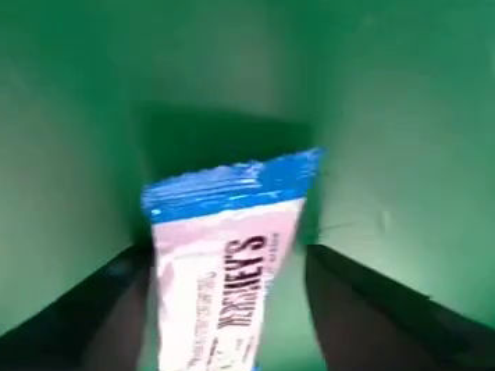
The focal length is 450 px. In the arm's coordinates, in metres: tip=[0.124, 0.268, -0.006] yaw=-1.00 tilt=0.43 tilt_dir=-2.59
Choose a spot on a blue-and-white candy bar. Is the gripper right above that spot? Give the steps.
Blue-and-white candy bar: pixel (224, 285)
Going straight down, the gripper lands at: (237, 269)
Error right in the image ≈ -0.004 m
Error up in the image ≈ 0.004 m
Image right, in the arm's axes = (cos(yaw), sin(yaw)) = (cos(-1.00), sin(-1.00)) = (0.540, -0.841)
Image up, in the arm's axes = (-sin(yaw), cos(yaw)) = (0.841, 0.540)
Move = error right * image right + error up * image up = -0.004 * (0.540, -0.841) + 0.004 * (0.841, 0.540) = (0.001, 0.006) m
New position = tip + move = (0.124, 0.268) + (0.001, 0.006) = (0.125, 0.274) m
Length of the move = sqrt(0.001^2 + 0.006^2) = 0.006 m
Lined up (within 0.02 m)? 0.006 < 0.02, so yes
